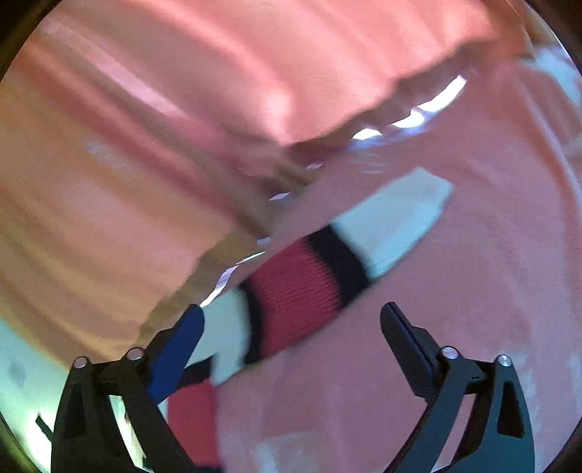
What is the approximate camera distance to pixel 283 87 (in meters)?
0.299

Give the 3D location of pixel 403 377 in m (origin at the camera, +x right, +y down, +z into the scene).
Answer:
(0.099, 0.120, 0.149)

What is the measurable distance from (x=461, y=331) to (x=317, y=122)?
362mm

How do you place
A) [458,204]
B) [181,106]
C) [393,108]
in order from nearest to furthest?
[458,204]
[181,106]
[393,108]

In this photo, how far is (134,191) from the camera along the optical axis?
28.9cm

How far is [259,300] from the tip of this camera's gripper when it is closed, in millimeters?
188

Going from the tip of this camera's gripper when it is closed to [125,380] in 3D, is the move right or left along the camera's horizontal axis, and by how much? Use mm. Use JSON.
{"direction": "left", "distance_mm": 56}

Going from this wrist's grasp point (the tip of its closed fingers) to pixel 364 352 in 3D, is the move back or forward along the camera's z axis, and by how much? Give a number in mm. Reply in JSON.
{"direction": "forward", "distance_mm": 59}

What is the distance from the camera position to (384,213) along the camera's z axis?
0.255 metres

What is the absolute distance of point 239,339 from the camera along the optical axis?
29.5cm

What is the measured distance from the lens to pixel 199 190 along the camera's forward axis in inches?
12.47

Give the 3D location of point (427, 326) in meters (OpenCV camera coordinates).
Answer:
(0.123, 0.076, 0.161)

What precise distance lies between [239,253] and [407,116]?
409mm

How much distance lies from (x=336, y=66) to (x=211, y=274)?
444 mm

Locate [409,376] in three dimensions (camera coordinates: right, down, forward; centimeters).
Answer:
(5.0, 5.6, 7.1)

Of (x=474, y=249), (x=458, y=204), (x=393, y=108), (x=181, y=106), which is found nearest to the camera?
(x=474, y=249)

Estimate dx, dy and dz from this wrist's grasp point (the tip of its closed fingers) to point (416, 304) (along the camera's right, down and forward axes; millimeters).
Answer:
(118, 24, 50)

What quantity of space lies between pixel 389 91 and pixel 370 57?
0.225 ft

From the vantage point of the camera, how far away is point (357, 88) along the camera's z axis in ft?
0.954

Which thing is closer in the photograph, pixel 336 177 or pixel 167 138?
pixel 167 138

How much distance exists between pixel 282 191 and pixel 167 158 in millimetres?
206

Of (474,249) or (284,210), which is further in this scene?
(284,210)

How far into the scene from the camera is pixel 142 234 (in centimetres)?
34.2

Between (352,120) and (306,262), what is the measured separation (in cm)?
25.7

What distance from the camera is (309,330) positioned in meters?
0.232

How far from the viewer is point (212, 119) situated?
0.902 ft

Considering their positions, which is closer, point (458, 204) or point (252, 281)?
point (458, 204)
